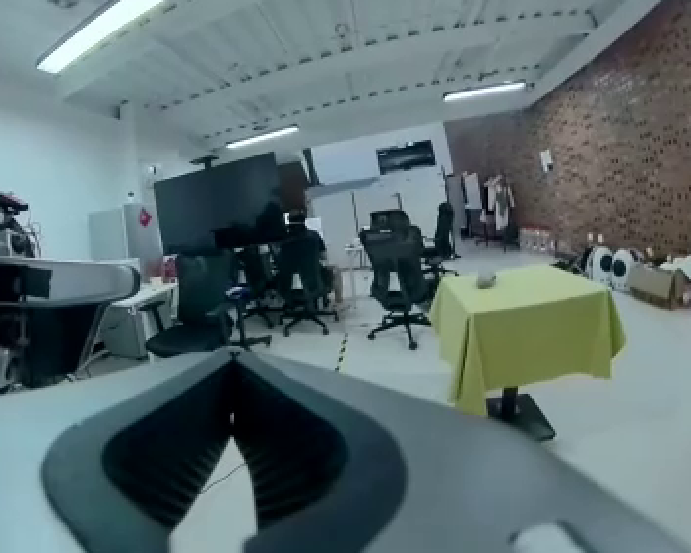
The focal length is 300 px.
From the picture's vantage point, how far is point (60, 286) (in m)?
0.140

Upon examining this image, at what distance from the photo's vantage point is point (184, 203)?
2181 millimetres

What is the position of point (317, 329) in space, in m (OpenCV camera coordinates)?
(-0.269, 0.551, 3.149)

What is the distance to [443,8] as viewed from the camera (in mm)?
2197

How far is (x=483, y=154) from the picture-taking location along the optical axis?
6.526 metres

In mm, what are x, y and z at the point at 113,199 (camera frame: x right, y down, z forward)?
(-2471, -748, 2453)

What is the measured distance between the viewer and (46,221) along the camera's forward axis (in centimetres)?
167.6

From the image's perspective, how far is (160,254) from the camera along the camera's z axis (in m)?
2.504

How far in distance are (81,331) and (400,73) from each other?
448.8cm

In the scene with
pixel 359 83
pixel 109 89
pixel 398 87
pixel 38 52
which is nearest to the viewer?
pixel 38 52

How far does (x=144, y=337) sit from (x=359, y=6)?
131.78 inches

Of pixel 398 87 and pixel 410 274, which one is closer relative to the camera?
pixel 410 274

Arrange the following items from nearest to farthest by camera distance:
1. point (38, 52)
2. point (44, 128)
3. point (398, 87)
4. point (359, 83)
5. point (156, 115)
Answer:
1. point (38, 52)
2. point (44, 128)
3. point (156, 115)
4. point (359, 83)
5. point (398, 87)

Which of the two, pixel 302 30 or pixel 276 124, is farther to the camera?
pixel 276 124

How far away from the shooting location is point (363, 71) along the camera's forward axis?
331.5cm

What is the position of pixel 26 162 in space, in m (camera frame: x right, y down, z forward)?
(-2.639, -0.849, 1.407)

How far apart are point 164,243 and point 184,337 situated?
101.9cm

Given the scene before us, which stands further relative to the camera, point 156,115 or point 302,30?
point 156,115

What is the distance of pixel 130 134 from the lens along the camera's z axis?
8.260 ft

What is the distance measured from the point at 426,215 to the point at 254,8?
480.0 centimetres

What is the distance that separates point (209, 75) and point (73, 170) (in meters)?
1.828

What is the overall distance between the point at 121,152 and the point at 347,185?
4263 mm

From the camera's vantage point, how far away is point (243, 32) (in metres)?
1.927
